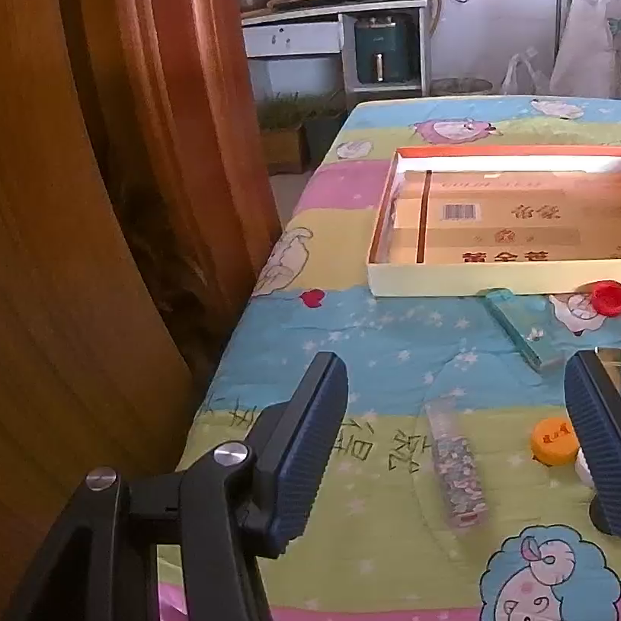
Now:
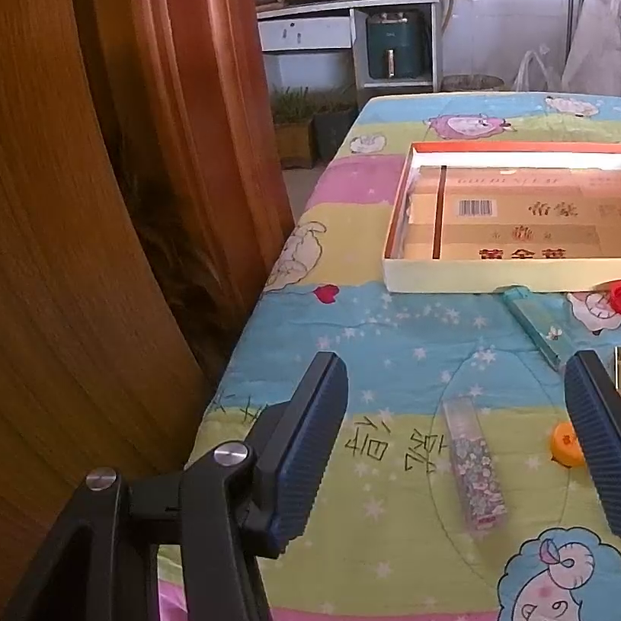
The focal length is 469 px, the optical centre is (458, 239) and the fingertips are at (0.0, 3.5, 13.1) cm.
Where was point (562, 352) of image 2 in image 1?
[543, 353]
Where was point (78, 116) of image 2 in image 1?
[66, 125]
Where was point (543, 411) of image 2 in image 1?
[524, 411]
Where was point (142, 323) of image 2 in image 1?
[131, 327]
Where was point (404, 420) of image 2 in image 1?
[388, 420]
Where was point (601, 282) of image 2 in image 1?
[583, 283]
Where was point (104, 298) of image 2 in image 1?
[94, 303]
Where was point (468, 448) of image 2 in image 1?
[449, 447]
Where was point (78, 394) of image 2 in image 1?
[69, 397]
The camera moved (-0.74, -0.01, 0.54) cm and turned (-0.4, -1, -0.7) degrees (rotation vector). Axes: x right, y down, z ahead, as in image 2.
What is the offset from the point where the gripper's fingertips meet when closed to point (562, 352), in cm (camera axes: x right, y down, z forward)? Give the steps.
Match in image 1: (543, 353)
Lens distortion: too large to triangulate
Depth ≈ 30.5 cm
Right of the camera ≈ 7.0 cm
Down from the camera ≈ 7.7 cm
Offset = (right, down, depth) − fingertips = (7.0, 7.7, 30.5) − (0.0, 3.5, 13.1) = (7.0, 4.2, 17.4) cm
Between the fingers? no
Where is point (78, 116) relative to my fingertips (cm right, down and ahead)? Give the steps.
Match in image 1: (66, 125)
Lens distortion: too large to triangulate
Depth ≈ 17.8 cm
Right of the camera ≈ -19.9 cm
Down from the camera ≈ -6.4 cm
Offset = (right, down, depth) − fingertips = (-19.9, -6.4, 17.8) − (0.0, 3.5, 13.1) = (-19.9, -9.9, 4.7) cm
Between the fingers? no
